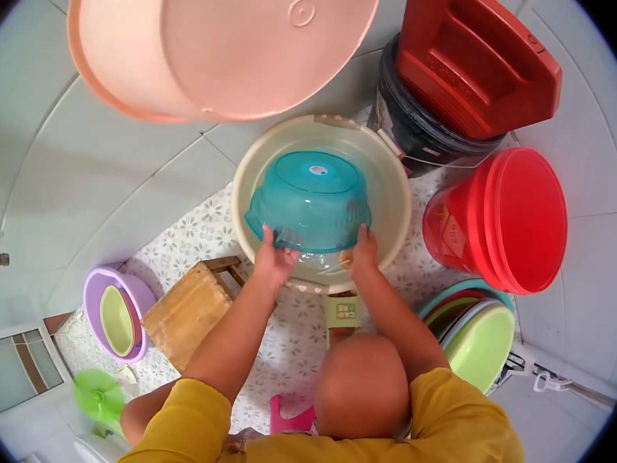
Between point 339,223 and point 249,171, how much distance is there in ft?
0.830

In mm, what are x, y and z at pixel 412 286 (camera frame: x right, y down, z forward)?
(333, 173, 692)

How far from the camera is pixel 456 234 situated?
1.563ft

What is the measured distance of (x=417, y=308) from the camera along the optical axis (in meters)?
0.680

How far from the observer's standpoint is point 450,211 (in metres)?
0.508

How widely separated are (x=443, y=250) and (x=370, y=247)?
263 millimetres

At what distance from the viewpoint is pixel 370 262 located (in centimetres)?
44.4

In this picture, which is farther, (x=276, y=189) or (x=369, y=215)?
(x=369, y=215)

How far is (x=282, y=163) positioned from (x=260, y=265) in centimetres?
23.1

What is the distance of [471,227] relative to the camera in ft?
1.302

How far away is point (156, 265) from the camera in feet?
2.395

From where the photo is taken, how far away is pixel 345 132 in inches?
23.66

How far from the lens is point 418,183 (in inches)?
28.01

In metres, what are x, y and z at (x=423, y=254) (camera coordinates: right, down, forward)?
(0.372, 0.073, 0.702)

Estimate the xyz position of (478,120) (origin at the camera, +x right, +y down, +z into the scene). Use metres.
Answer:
(0.259, -0.167, 0.260)

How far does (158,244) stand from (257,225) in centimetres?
47.9

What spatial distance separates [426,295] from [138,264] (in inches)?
40.70

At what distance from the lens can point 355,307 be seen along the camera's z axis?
62.5cm

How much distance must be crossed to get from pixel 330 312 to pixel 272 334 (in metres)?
0.220
